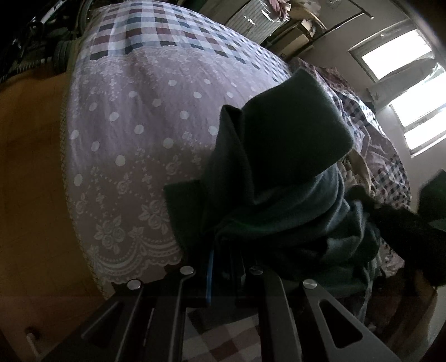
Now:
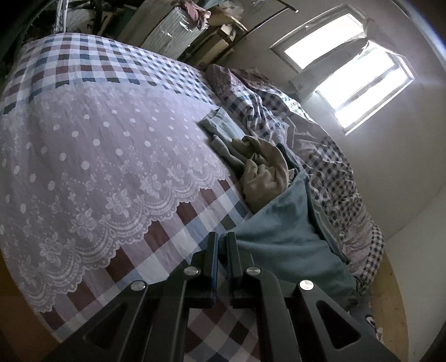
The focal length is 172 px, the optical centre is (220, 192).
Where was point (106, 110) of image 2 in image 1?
[226, 81]
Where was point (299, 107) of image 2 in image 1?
[373, 118]
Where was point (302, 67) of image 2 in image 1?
[378, 77]
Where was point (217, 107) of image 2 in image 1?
hidden
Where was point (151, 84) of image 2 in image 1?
[255, 66]
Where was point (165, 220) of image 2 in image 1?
hidden
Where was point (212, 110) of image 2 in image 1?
hidden
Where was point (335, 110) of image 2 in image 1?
[404, 129]
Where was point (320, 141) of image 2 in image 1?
[390, 157]
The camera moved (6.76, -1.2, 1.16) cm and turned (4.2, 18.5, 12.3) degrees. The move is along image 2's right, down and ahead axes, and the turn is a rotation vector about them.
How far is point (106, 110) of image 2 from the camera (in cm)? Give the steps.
Match in image 1: (226, 81)
Lens distortion: too large to triangulate
Depth ≈ 16.7 cm
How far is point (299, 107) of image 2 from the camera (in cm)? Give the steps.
Match in image 1: (373, 118)
Lens distortion: too large to triangulate
Depth ≈ 94.8 cm
